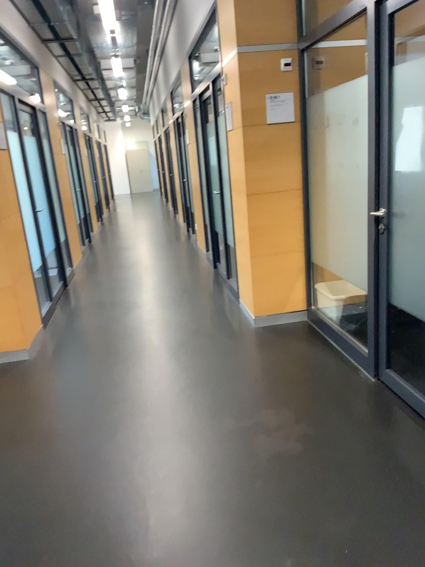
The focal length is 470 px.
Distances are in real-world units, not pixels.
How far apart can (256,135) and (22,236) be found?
2.00 meters

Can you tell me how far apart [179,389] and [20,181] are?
274 centimetres

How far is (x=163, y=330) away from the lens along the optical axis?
405 centimetres

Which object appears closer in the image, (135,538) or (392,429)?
(135,538)

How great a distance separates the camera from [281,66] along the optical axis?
136 inches

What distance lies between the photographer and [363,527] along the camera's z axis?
179 cm

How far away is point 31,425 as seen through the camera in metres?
2.71

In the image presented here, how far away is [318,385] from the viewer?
9.43 ft

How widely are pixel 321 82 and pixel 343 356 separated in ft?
6.68

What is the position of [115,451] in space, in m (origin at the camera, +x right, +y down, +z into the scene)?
(-0.50, 0.86, 2.39)

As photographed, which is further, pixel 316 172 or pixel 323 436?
pixel 316 172

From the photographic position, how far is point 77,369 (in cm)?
339

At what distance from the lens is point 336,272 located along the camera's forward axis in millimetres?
3799

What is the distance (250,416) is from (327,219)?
181cm

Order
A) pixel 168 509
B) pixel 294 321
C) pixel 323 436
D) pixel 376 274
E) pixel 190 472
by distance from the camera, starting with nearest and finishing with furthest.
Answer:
pixel 168 509 → pixel 190 472 → pixel 323 436 → pixel 376 274 → pixel 294 321

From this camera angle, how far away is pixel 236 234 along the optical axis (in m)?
3.79

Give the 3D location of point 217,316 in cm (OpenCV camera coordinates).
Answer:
(3, 31, 428)

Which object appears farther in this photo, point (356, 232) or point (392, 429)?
point (356, 232)

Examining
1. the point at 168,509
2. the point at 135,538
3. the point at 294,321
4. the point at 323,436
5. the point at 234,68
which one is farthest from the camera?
the point at 294,321

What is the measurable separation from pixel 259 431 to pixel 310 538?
2.39 ft

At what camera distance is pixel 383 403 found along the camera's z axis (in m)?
2.62

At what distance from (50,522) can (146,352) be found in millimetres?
1732

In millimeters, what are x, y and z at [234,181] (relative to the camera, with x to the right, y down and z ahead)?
(163, -769, 3637)
